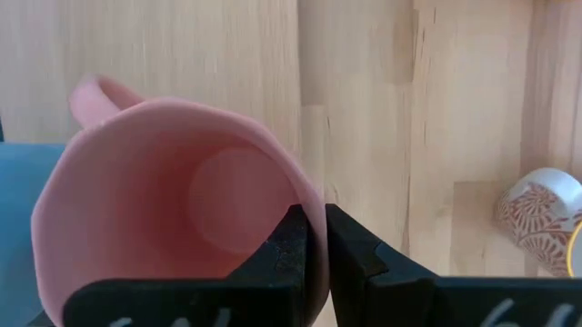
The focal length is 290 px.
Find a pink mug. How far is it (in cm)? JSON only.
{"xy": [176, 183], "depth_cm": 14.4}
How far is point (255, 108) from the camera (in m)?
0.181
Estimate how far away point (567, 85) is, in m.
0.295
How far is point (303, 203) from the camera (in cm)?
9.6
